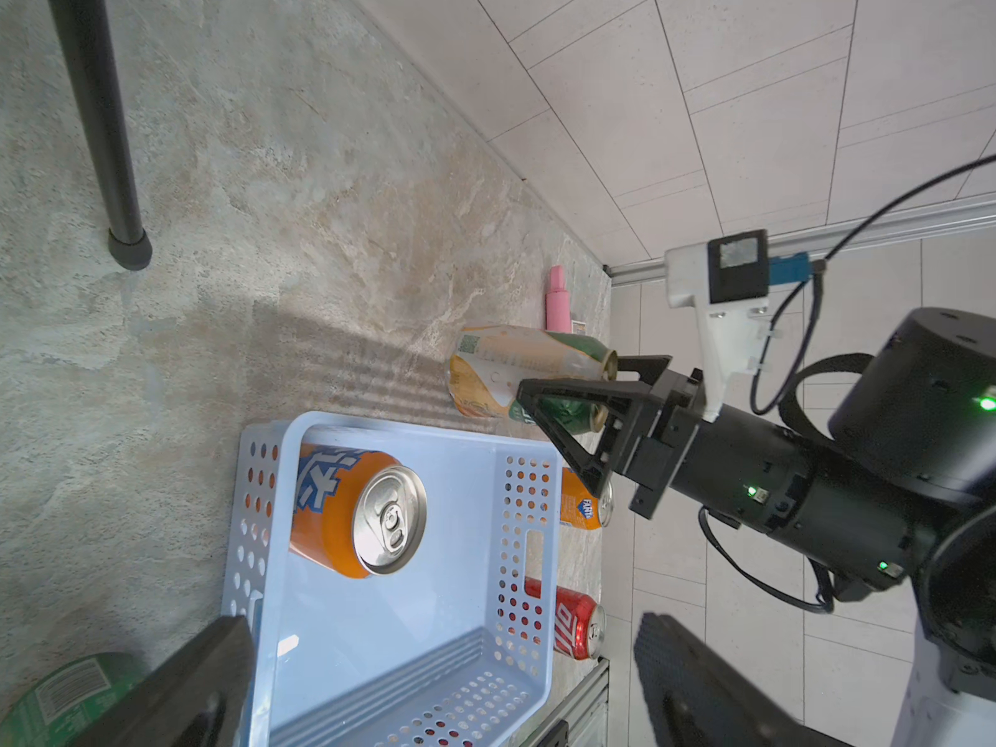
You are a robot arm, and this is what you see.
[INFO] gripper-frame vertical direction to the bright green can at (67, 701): down
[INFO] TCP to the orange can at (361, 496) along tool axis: 10 cm
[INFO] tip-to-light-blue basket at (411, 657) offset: left: 3 cm / down: 30 cm / forward: 18 cm
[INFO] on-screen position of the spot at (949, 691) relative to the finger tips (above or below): below
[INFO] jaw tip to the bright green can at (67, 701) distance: 20 cm
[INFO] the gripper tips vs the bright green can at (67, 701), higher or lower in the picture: higher
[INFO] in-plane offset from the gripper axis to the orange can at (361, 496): left: 4 cm / down: 5 cm
